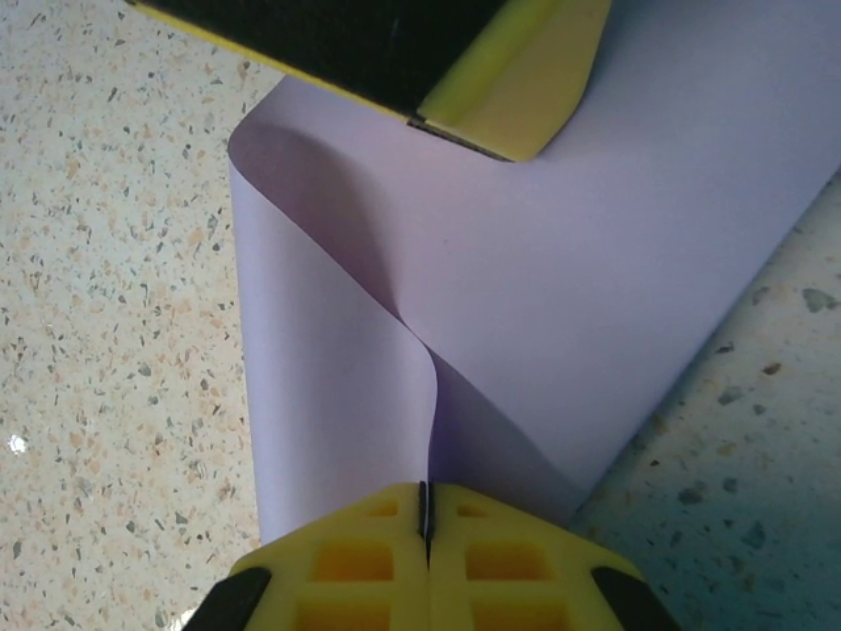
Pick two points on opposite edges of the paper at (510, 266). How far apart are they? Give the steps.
Real size ≈ 10.2 cm
Endpoints: (239, 284), (775, 249)
Apparent size = √((775 − 239)² + (284 − 249)²) = 537 px
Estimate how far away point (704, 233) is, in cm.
7.9
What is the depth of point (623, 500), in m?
0.08
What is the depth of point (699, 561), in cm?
7.9
